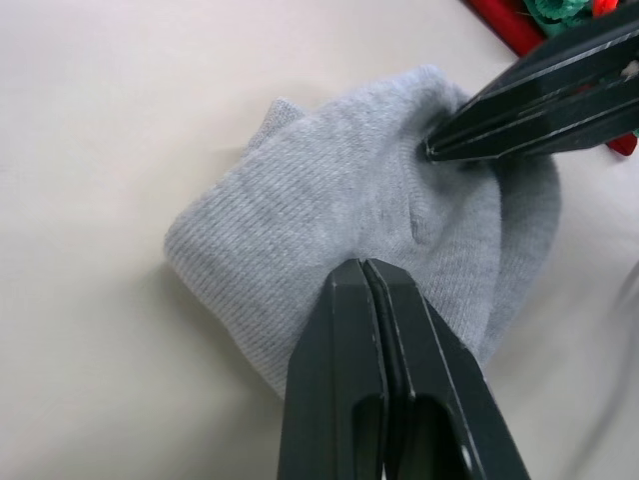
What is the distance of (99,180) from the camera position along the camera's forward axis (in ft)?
0.297

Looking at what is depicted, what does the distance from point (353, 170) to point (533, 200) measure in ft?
0.220

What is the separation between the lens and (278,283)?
0.249 feet

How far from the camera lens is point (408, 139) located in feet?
0.368

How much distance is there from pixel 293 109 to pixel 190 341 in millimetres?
64

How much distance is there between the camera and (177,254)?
2.95 inches

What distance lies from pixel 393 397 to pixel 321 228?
0.036 m

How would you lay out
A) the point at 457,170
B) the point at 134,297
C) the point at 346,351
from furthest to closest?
the point at 457,170, the point at 134,297, the point at 346,351

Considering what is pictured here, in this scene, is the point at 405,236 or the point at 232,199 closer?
the point at 232,199

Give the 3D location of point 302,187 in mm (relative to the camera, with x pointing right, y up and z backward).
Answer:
(-4, 10, -80)

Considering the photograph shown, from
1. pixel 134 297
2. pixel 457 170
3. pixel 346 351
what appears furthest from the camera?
pixel 457 170

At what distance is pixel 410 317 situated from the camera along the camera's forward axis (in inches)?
2.71

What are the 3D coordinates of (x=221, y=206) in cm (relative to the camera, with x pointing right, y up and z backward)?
(-1.9, 0.6, -7.5)

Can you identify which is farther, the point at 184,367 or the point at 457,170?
the point at 457,170

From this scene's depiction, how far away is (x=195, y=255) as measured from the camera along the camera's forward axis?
2.90 inches

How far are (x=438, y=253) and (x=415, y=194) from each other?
0.018 meters

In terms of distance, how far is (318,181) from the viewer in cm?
8.3

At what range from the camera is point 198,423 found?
83 mm

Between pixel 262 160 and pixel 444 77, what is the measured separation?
0.066 m

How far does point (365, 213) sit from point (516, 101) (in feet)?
0.170

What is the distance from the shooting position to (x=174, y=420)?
8.1cm

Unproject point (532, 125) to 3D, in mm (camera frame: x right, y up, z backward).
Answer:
(58, 31, -106)

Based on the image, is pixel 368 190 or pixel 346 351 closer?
pixel 346 351
